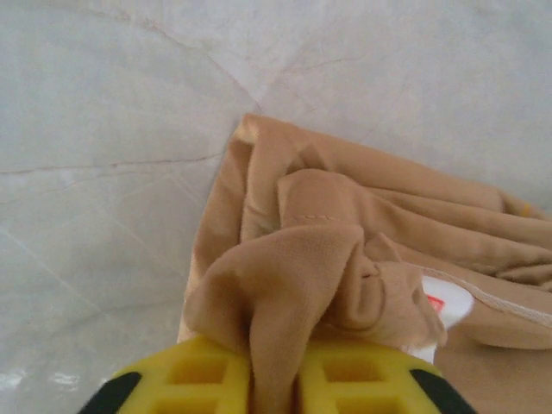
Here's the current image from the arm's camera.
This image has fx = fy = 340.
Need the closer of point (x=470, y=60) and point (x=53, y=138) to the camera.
Point (x=53, y=138)

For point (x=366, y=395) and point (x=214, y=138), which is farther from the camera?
Point (x=214, y=138)

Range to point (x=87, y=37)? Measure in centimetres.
9.1 cm

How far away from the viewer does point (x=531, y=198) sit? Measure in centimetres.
15.1 cm

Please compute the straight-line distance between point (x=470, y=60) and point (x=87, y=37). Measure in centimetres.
13.5 cm

